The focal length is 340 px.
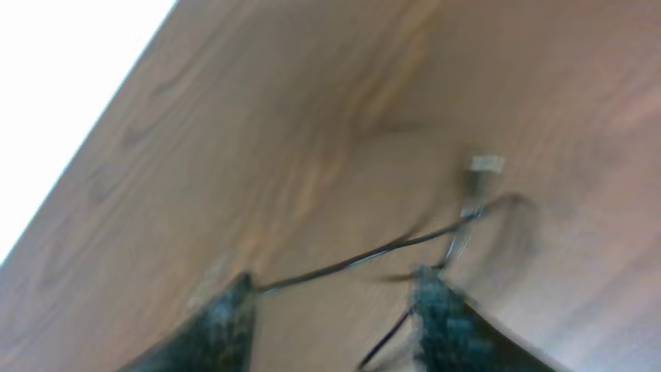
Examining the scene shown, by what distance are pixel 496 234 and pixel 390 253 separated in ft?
0.287

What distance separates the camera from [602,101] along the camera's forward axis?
0.258 m

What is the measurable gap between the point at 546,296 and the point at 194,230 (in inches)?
13.59

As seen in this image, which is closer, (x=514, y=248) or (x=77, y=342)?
(x=514, y=248)

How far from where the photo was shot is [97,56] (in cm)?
41.9

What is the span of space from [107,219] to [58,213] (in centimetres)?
10.2

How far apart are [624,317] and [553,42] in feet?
0.713

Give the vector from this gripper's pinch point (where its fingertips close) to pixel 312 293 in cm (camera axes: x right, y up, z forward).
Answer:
(-1.4, -6.9, 22.3)

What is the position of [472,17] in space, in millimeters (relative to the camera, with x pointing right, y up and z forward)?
(134, 155, 308)

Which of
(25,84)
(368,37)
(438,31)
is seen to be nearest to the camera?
(438,31)

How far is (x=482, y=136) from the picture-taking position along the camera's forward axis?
0.286m

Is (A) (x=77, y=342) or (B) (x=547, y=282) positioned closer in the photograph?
(B) (x=547, y=282)

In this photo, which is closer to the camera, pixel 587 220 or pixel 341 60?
pixel 587 220

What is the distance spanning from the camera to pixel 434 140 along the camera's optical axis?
0.301 meters

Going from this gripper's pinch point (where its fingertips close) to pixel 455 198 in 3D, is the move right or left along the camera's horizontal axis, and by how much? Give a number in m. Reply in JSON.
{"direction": "right", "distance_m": 0.110}

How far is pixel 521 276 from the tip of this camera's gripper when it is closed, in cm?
22.5

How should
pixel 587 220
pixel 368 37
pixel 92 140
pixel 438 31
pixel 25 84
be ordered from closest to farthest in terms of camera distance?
pixel 587 220 → pixel 438 31 → pixel 368 37 → pixel 25 84 → pixel 92 140

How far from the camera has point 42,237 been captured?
47.7 cm

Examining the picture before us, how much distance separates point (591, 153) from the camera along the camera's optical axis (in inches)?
10.02

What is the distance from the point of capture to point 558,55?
275 millimetres

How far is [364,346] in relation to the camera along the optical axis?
11.51 inches

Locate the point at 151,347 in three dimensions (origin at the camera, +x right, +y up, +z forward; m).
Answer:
(-0.200, -0.185, 0.377)

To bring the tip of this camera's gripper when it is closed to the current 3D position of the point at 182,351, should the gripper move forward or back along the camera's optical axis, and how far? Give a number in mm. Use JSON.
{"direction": "back", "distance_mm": 36}

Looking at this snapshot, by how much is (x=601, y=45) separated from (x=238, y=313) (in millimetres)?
336

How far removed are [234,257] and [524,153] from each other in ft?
0.958

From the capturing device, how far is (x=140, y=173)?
0.430 metres

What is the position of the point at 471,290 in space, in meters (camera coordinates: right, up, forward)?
(0.116, -0.086, 0.269)
